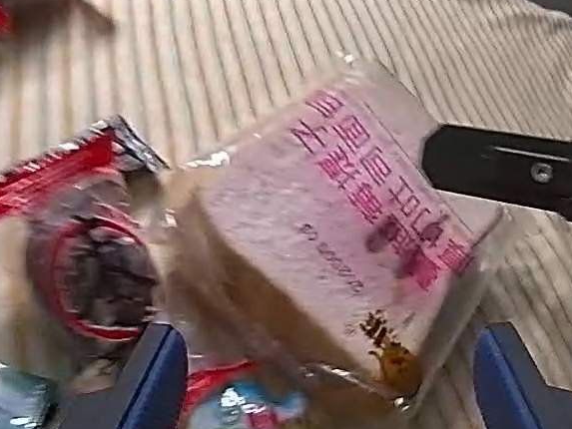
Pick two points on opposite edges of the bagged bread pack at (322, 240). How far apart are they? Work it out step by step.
Physical size ≈ 9.1 cm
Endpoints: (241, 131), (430, 387)
Size in the image = sqrt((430 - 241)^2 + (387 - 131)^2) = 318 px
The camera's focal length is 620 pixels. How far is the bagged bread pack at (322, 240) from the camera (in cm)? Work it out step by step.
Distance = focal length * physical size / size in the image = 620 * 9.1 / 318 = 17.7 cm
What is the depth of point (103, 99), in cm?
21.7
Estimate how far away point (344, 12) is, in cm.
32.5
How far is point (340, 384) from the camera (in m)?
0.155
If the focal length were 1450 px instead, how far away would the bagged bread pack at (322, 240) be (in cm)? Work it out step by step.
Distance = focal length * physical size / size in the image = 1450 * 9.1 / 318 = 41.5 cm
